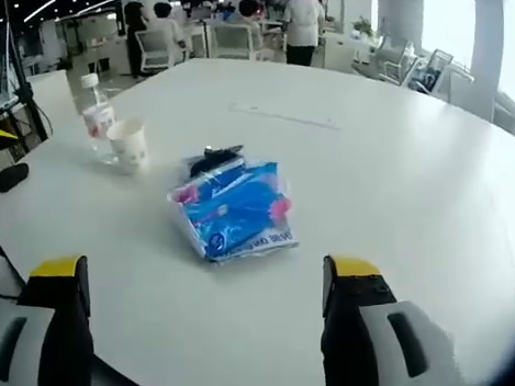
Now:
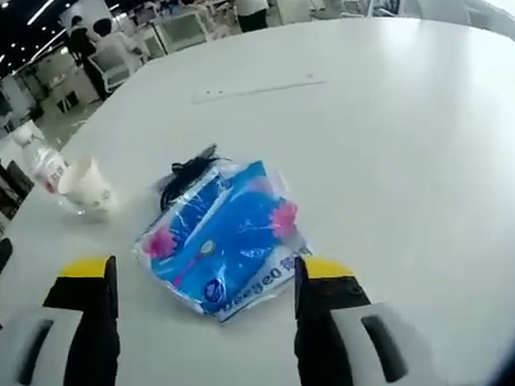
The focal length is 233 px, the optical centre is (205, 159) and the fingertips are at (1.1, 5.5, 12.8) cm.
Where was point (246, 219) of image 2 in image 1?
[252, 200]
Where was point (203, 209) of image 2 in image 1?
[225, 183]
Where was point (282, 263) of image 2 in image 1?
[270, 237]
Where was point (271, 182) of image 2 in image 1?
[278, 181]
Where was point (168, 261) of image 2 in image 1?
[197, 205]
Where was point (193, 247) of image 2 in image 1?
[213, 205]
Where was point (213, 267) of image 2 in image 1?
[221, 225]
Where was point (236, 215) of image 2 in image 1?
[246, 194]
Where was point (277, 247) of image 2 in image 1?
[268, 225]
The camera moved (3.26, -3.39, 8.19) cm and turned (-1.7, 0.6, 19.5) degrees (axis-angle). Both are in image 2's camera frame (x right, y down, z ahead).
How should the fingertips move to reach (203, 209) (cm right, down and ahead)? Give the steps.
Same point in image 1: (225, 183)
Lens distortion: small
With the camera's turn undone = (225, 183) rotated by (1.7, -0.6, -19.5) degrees = (228, 169)
Disparity in y = 169 - 209 = -40 px
Pixels from centre = 169 - 159 = 10 px
Depth = (focal length * move down - pixels from centre * move ahead) / disparity = (233 * (-3.39) - 10 * 8.19) / (-40) = (-789.87 - 81.9) / (-40) = -871.77 / (-40) = 21.8 cm
Right of the camera ≈ -0.2 cm
Down from the camera ≈ 4.9 cm
Offset = (right, down, depth) - fingertips = (-0.2, 4.9, 21.8) - (1.1, 5.5, 12.8) = (-1.3, -0.6, 9.0) cm
Would closing now pinch that exact spot? no
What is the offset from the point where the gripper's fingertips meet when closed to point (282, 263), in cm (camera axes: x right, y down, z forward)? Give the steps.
Same point in image 1: (270, 237)
Lens distortion: too large to triangulate
Depth ≈ 17.4 cm
Right of the camera ≈ 6.5 cm
Down from the camera ≈ 8.8 cm
Offset = (right, down, depth) - fingertips = (6.5, 8.8, 17.4) - (1.1, 5.5, 12.8) = (5.4, 3.3, 4.6) cm
Would closing now pinch that exact spot? no
